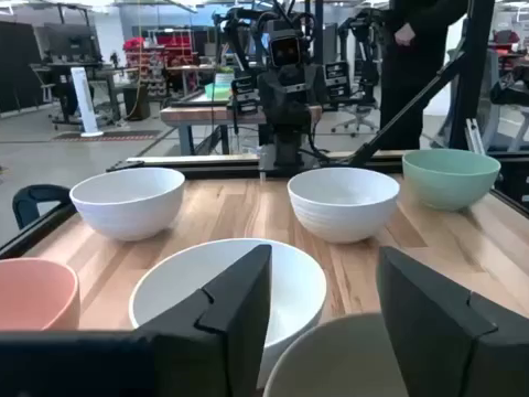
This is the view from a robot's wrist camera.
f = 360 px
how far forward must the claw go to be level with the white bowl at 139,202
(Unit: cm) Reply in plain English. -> Looking down the gripper's axis, the fingertips are behind the white bowl at 139,202 by 32.5 cm.
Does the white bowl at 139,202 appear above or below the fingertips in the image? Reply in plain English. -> In the image, the white bowl at 139,202 is above the fingertips.
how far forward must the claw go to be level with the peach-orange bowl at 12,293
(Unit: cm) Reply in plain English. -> Looking down the gripper's axis, the fingertips are behind the peach-orange bowl at 12,293 by 17.4 cm.
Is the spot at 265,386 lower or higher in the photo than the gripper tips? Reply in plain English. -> The spot at 265,386 is lower in the photo.
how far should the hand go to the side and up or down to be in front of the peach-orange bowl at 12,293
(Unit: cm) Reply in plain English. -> For the TCP to aim directly at the peach-orange bowl at 12,293, the required in-plane correction is 26.8 cm left and 13.1 cm down.
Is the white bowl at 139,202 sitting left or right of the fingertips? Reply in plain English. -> To line up with the white bowl at 139,202, the gripper must shift left.
